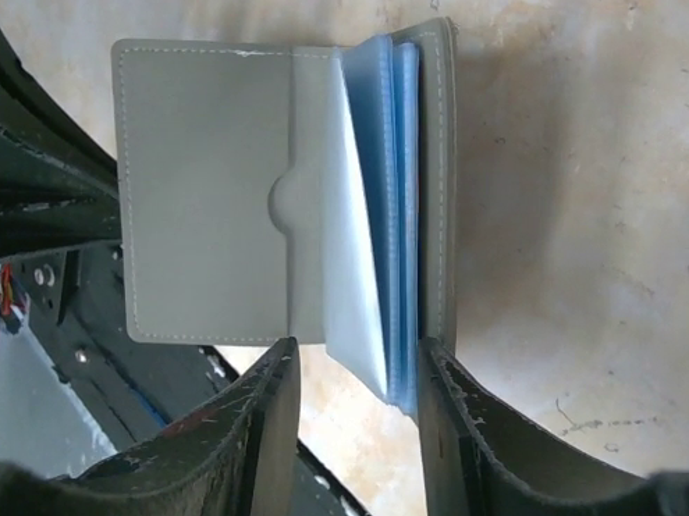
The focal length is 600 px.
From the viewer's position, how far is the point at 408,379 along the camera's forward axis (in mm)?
157

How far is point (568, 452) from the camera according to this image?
80mm

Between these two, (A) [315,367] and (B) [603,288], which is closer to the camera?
(B) [603,288]

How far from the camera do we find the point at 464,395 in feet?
0.34

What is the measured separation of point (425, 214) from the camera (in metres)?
0.15

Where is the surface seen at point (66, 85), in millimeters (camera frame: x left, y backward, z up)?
(153, -340, 95)

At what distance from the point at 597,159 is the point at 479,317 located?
0.196 ft

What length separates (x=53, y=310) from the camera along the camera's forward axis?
37.9 cm

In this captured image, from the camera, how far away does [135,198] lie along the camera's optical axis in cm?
20.9

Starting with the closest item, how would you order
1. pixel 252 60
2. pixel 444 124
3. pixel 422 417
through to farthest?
1. pixel 422 417
2. pixel 444 124
3. pixel 252 60

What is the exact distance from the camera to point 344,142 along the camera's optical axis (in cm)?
16.0

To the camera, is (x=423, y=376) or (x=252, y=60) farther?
(x=252, y=60)

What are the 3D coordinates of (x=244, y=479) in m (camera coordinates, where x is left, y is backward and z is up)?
(0.012, -0.075, -0.027)

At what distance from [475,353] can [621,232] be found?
6.0 cm

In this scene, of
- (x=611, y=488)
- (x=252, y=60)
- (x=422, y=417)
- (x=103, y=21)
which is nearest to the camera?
(x=611, y=488)

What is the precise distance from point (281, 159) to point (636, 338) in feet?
0.40

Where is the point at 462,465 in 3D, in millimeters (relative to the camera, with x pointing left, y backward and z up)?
(-15, -76, -27)

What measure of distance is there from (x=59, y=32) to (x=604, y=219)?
1.014 feet

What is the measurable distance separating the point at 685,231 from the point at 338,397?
5.49 inches

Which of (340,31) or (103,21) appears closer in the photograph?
(340,31)

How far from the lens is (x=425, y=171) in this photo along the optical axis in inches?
6.05

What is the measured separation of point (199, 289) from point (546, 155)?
0.12m

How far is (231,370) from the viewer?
281mm
